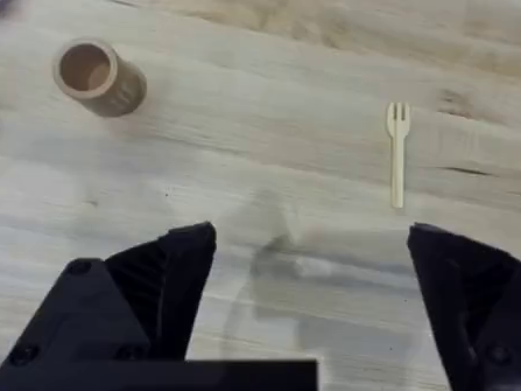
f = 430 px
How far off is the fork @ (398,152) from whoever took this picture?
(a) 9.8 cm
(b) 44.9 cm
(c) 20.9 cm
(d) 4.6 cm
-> b
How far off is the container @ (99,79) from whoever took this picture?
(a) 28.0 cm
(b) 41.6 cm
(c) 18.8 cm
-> b
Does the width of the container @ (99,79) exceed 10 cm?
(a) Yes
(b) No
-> b
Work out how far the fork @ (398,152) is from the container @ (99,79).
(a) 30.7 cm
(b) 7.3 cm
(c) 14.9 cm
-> a
